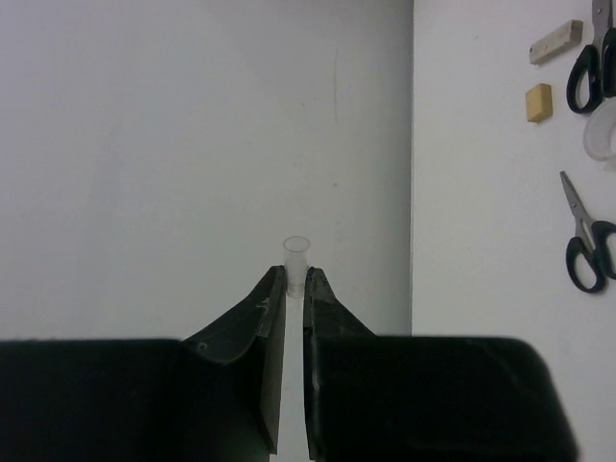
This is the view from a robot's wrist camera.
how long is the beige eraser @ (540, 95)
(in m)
roughly 0.037 metres
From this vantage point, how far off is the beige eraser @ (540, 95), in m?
roughly 0.371 metres
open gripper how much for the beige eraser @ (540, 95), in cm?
roughly 2.4 centimetres
